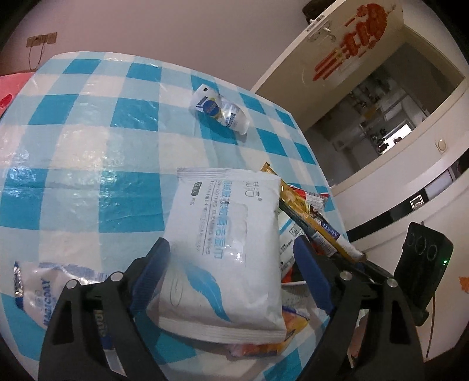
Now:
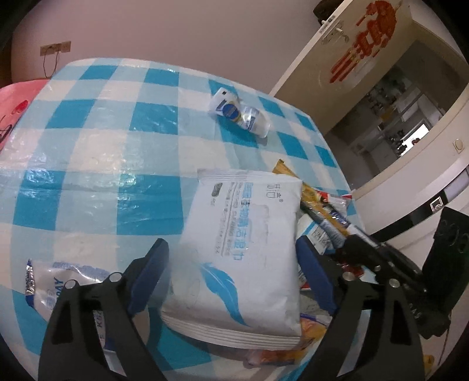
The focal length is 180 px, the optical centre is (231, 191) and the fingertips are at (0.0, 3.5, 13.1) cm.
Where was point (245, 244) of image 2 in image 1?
[225, 242]
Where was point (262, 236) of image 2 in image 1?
[241, 234]
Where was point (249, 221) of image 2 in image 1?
[228, 219]
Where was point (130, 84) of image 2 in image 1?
[112, 79]
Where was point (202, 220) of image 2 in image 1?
[182, 217]
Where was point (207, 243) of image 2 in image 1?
[187, 242]
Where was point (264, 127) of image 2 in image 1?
[244, 124]
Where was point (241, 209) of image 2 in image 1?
[221, 208]
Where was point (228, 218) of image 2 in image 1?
[208, 216]
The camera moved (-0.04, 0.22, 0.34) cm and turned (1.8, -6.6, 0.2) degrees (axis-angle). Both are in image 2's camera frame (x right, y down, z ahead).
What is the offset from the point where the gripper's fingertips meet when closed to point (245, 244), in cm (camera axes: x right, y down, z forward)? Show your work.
In image 1: (225, 242)
Lens distortion: small
Without the rotation = (225, 242) rotated by (-1.8, 6.6, -0.2) degrees = (246, 248)
Disparity in y = 248 − 244 = 4 px, too small to triangulate
Estimated depth ≈ 11.2 cm
Right of the camera = (x − centre x) × depth / focal length = (245 − 231) × 11.2 / 180 = 0.9 cm
Down from the camera = (y − centre y) × depth / focal length = (244 − 191) × 11.2 / 180 = 3.3 cm
From the fingertips = (right, down, depth) − fingertips = (0.9, 3.3, 11.2) − (0.0, 3.5, 13.1) = (0.9, -0.2, -1.9) cm
Would the fingertips close on that exact spot? yes
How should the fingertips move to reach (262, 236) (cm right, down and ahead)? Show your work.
In image 1: (241, 234)
Lens distortion: small
Without the rotation = (241, 234) rotated by (-1.8, 6.6, -0.2) degrees = (262, 241)
Disparity in y = 241 − 236 = 5 px, too small to triangulate
Estimated depth ≈ 11.3 cm
Right of the camera = (x − centre x) × depth / focal length = (262 − 231) × 11.3 / 180 = 1.9 cm
Down from the camera = (y − centre y) × depth / focal length = (236 − 191) × 11.3 / 180 = 2.8 cm
From the fingertips = (right, down, depth) − fingertips = (1.9, 2.8, 11.3) − (0.0, 3.5, 13.1) = (1.9, -0.7, -1.8) cm
Would the fingertips close on that exact spot? maybe
